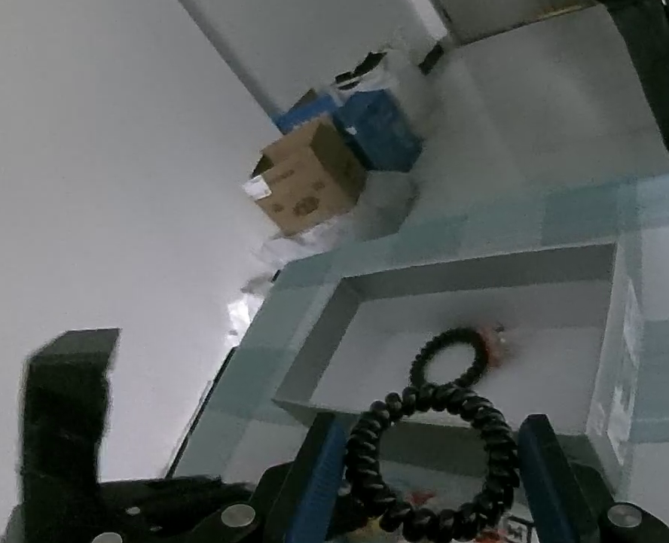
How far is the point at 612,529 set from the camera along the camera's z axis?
0.058 metres

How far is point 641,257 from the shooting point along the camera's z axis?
0.233m

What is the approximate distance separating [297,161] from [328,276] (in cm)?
80.2

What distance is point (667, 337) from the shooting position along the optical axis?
0.188m

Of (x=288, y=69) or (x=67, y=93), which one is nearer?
(x=67, y=93)

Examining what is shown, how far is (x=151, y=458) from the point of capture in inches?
41.71

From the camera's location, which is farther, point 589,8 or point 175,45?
point 589,8

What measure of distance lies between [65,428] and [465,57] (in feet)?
7.969

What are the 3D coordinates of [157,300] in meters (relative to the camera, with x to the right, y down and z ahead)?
(-0.462, 0.068, 1.144)

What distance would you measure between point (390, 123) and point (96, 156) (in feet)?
2.967

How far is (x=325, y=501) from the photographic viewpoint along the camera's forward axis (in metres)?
0.092

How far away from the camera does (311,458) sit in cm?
9.4

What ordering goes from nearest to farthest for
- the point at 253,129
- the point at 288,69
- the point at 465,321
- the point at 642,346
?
the point at 642,346 < the point at 465,321 < the point at 253,129 < the point at 288,69

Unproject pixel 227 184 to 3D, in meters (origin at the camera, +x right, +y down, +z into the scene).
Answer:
(-0.319, -0.251, 1.321)

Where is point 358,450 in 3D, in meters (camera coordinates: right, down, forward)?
(0.005, 0.047, 0.116)

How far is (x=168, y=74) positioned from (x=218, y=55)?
19.7 cm

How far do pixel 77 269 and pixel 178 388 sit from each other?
0.401 m

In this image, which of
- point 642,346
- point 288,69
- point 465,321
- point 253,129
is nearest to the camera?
point 642,346

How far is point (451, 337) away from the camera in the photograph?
28.2cm

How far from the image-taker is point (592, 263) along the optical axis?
19.4 centimetres

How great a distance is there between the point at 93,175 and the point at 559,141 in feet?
4.029

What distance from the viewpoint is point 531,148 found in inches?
46.82

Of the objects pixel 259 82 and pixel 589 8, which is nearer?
pixel 259 82
